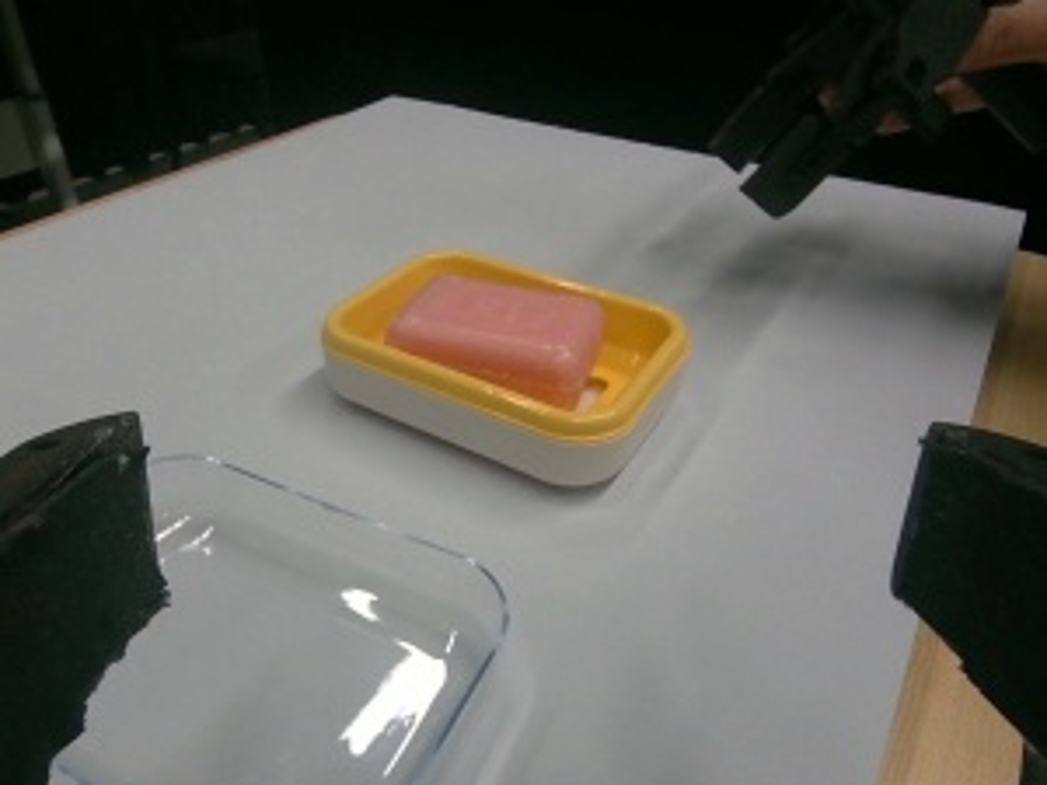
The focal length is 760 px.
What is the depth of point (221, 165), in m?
0.562
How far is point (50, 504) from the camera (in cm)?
6.8
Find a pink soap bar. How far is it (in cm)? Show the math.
Pixel: (507, 333)
Edge pixels: (415, 296), (596, 360)
Size in pixels = sqrt((596 - 415)**2 + (360 - 296)**2) = 192 px
True size ~ 7.7 cm
Distance from the camera = focal length * true size / size in pixels = 760 * 7.7 / 192 = 30.5 cm
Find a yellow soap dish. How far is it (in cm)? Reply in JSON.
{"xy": [570, 444], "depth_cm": 25.8}
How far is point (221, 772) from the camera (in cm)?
19.3
